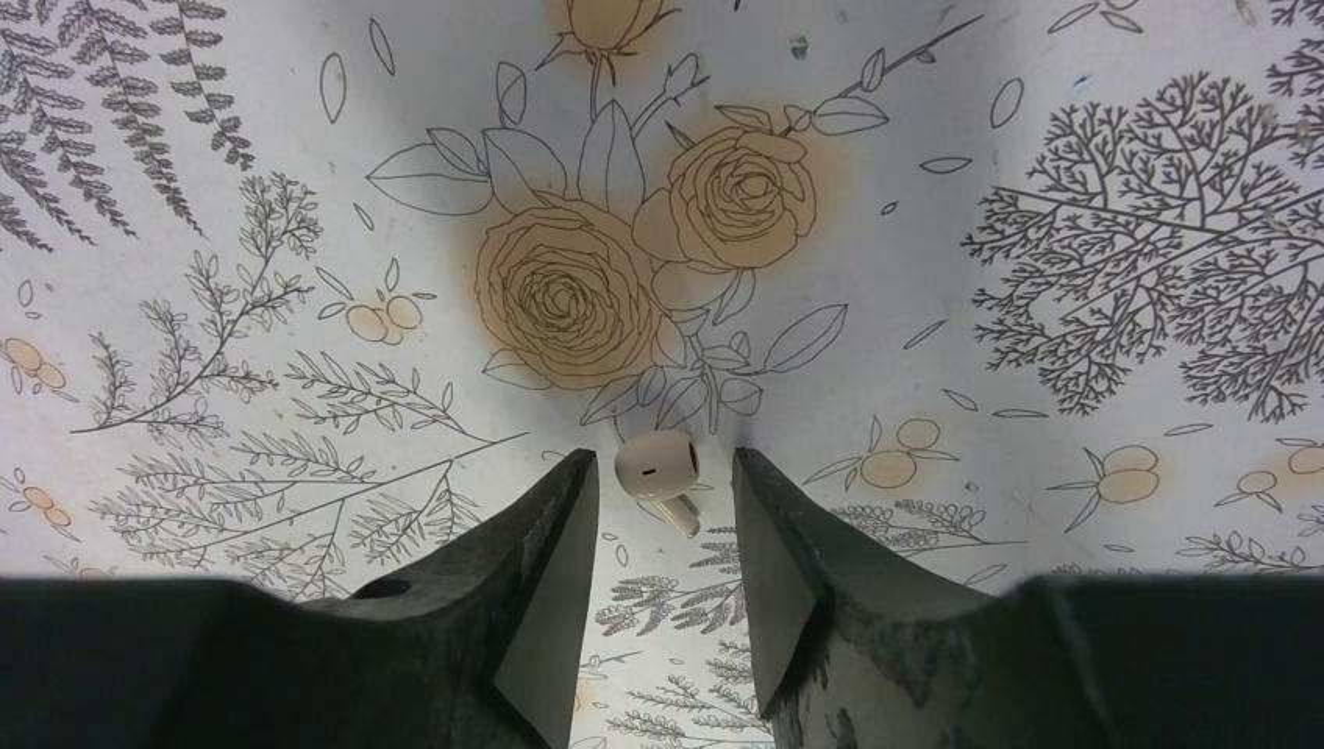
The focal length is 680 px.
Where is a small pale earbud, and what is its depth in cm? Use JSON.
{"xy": [659, 456], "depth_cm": 15.2}
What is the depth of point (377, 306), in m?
0.148
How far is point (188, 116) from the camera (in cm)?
13.2
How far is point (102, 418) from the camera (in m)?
0.184
